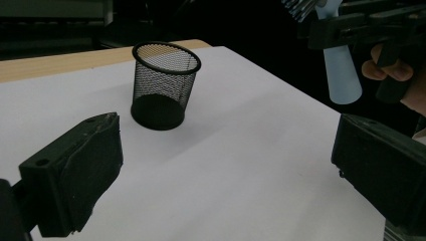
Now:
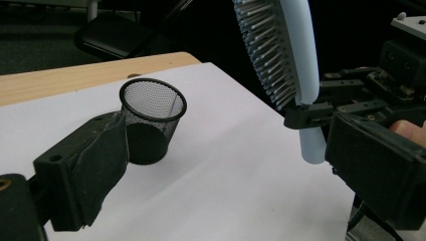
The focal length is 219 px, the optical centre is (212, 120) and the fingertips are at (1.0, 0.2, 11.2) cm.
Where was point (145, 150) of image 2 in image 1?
[160, 116]
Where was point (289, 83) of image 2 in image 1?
out of view
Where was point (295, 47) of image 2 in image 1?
out of view
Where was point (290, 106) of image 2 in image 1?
[313, 20]
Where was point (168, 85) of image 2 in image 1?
[181, 48]
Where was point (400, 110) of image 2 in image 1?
out of view
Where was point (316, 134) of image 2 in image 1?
[346, 60]
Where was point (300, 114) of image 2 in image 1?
[327, 26]
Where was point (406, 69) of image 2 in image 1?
out of view
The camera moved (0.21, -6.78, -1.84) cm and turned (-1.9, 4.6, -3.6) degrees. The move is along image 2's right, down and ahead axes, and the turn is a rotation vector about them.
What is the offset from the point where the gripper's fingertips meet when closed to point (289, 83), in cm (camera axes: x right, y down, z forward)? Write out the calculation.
In image 1: out of view, so can't triangulate
Depth by eye ≈ 16.4 cm
Right of the camera = (x − centre x) × depth / focal length = (289 − 212) × 16.4 / 219 = 5.8 cm
Down from the camera = (y − centre y) × depth / focal length = (83 − 120) × 16.4 / 219 = -2.8 cm
Offset = (right, down, depth) − fingertips = (5.8, -2.8, 16.4) − (1.0, 0.2, 11.2) = (4.8, -3.0, 5.2) cm
Would closing now pinch that exact spot? no
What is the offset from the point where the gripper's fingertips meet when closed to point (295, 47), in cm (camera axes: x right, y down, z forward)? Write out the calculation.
In image 1: out of view, so can't triangulate
Depth by eye ≈ 14.4 cm
Right of the camera = (x − centre x) × depth / focal length = (295 − 212) × 14.4 / 219 = 5.5 cm
Down from the camera = (y − centre y) × depth / focal length = (47 − 120) × 14.4 / 219 = -4.8 cm
Offset = (right, down, depth) − fingertips = (5.5, -4.8, 14.4) − (1.0, 0.2, 11.2) = (4.5, -5.0, 3.2) cm
Would closing now pinch that exact spot? no
